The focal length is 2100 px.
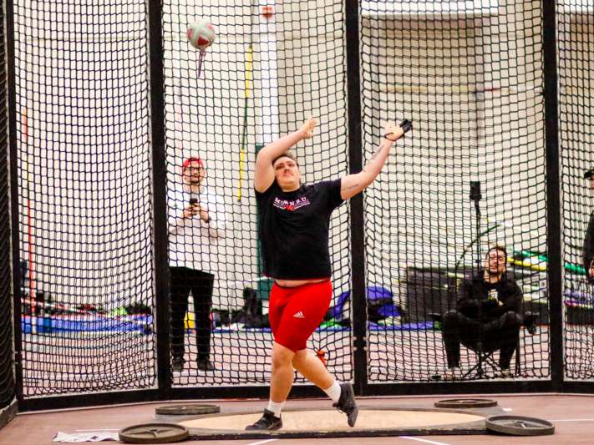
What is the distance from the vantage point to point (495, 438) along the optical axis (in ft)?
40.0

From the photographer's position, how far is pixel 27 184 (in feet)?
51.4

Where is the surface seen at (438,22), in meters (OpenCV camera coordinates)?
(2.04, -2.89, 30.30)

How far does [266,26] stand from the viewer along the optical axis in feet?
83.4

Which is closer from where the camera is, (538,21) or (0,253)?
(0,253)

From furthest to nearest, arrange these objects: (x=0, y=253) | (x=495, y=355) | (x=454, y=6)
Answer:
(x=454, y=6) > (x=495, y=355) > (x=0, y=253)

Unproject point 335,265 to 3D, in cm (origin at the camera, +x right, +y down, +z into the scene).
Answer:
(48, 53, 2624)

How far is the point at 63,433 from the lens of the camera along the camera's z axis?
13.0 m

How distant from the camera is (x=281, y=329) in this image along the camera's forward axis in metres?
12.7

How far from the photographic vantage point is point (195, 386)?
15.9 m

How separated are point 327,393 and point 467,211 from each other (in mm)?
16633

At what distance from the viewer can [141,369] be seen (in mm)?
16248

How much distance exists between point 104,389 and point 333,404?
10.8 ft

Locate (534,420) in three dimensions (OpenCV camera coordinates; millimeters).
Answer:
(1457, 1216, 12870)

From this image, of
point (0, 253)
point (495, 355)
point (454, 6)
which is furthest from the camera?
point (454, 6)

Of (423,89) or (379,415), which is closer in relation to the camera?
(379,415)

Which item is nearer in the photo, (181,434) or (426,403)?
(181,434)

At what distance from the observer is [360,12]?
16.1 metres

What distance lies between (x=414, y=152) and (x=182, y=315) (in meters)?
13.8

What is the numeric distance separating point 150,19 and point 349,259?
7.94 feet

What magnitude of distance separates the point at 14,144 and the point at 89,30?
10.8 m

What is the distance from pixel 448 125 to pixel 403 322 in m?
11.4

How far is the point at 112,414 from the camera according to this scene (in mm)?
14849
